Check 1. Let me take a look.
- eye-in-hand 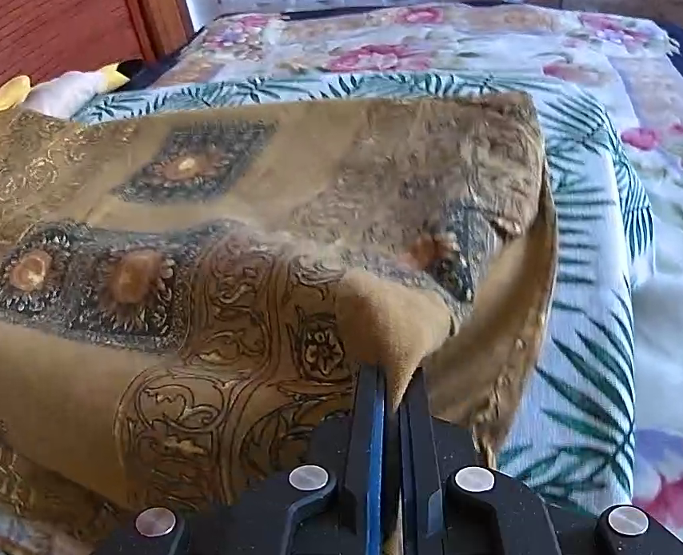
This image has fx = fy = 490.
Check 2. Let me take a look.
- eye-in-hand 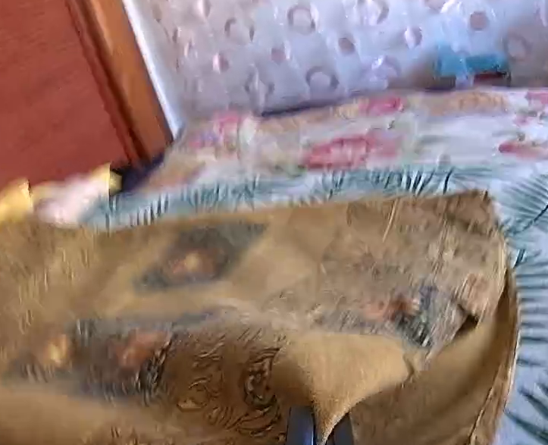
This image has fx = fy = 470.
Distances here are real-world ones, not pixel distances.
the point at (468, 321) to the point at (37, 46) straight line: 135.0 cm
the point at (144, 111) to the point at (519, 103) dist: 174.7 cm
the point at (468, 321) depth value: 22.9 cm
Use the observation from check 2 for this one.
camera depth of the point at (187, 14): 213.7 cm
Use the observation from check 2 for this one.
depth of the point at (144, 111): 227.8 cm
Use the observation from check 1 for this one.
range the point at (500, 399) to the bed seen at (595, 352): 5.4 cm
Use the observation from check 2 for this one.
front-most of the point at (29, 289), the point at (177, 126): The point at (29, 289)
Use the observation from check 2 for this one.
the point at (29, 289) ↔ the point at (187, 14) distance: 204.0 cm
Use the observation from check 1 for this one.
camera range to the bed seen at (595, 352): 17.5 cm
